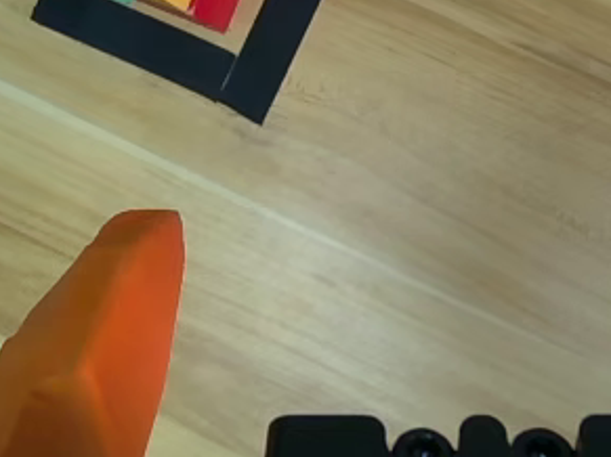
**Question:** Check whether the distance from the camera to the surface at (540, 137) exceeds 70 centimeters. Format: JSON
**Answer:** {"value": false}

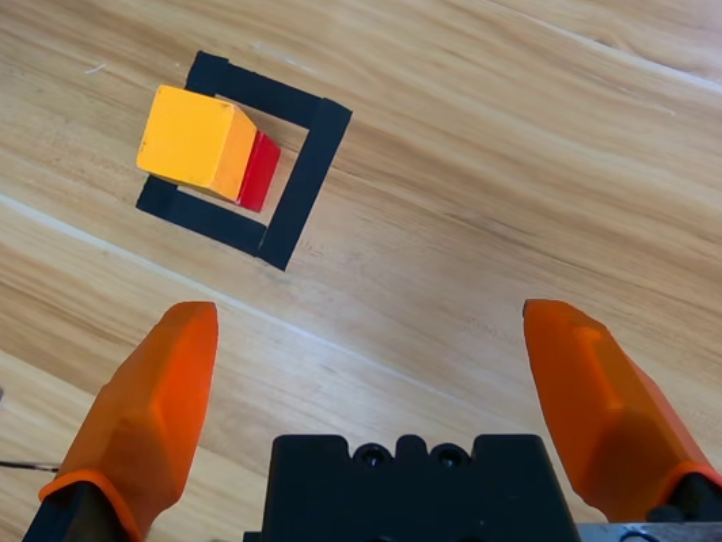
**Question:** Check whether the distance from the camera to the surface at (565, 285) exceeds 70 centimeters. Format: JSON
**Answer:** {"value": false}

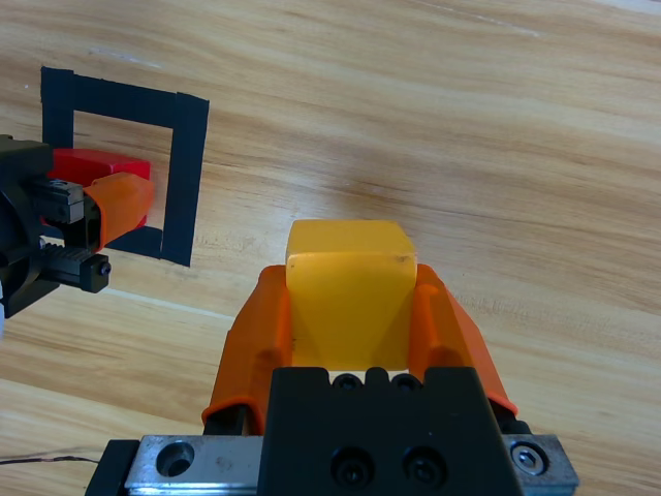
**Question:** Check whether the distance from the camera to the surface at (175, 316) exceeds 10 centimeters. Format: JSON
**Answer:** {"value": true}

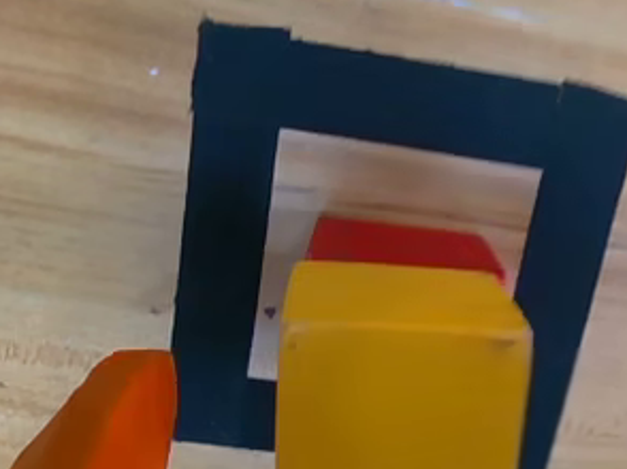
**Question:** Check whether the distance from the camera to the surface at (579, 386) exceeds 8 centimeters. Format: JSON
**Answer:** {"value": true}

